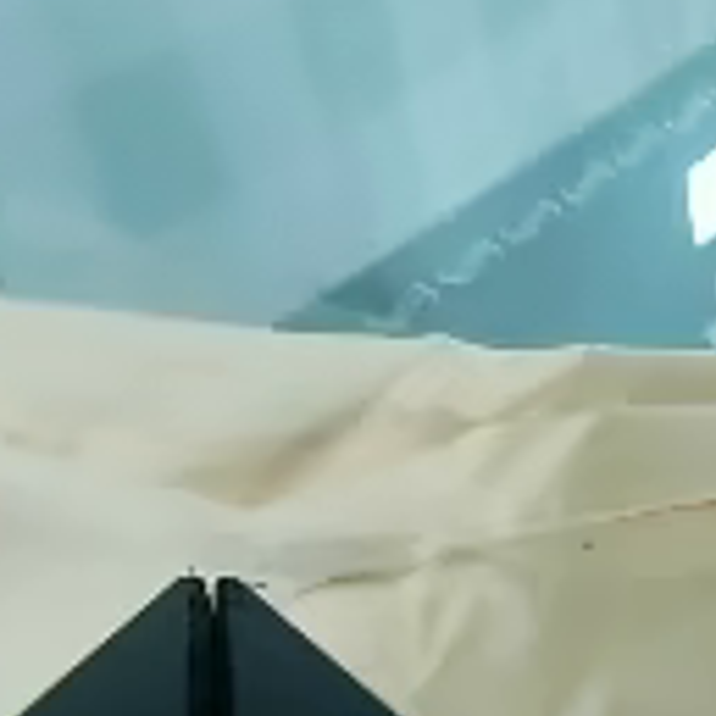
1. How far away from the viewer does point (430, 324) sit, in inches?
16.4 in
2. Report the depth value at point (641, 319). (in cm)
51.1 cm
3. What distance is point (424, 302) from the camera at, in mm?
415 mm
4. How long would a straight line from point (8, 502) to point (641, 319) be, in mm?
281 mm
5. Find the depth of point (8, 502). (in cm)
30.7 cm
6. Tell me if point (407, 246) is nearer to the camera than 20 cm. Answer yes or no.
No
